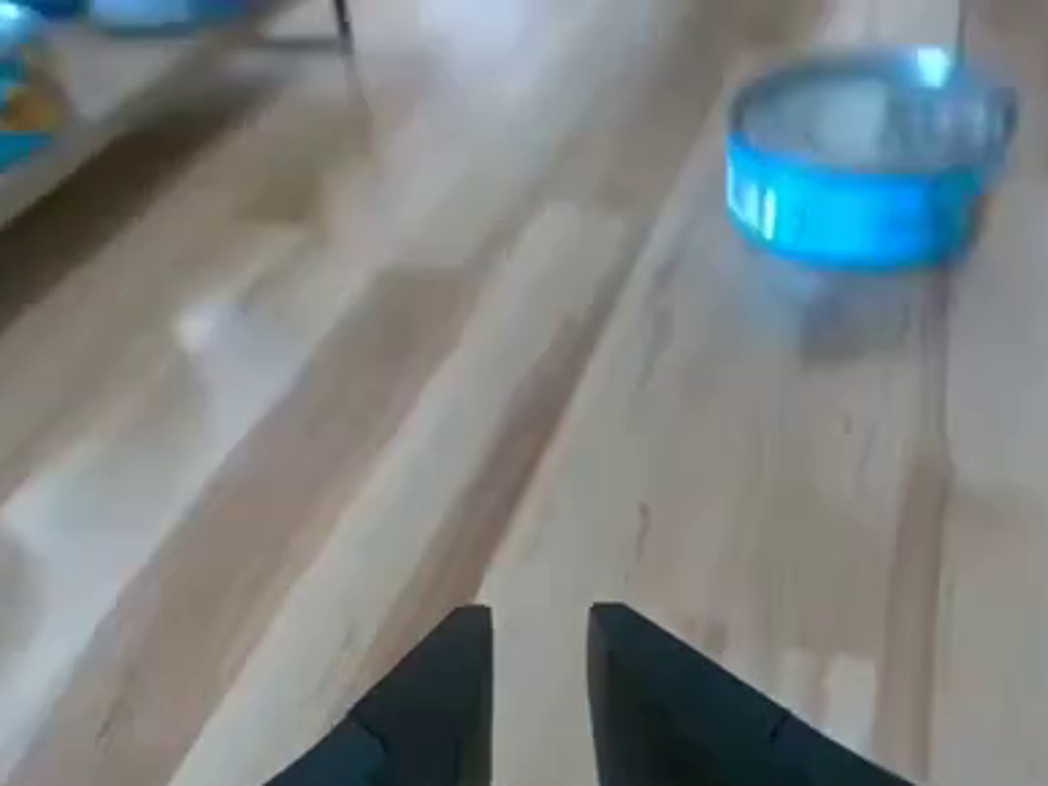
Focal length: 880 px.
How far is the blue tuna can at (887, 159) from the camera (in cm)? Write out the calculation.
Real size ≈ 7.8 cm
Endpoints: (729, 159), (1003, 159)
Size in the image = 1003 - 729 = 274 px
Distance from the camera = focal length * real size / size in the image = 880 * 7.8 / 274 = 25.1 cm
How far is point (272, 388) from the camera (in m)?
0.274
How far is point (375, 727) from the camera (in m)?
0.072
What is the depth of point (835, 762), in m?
0.066
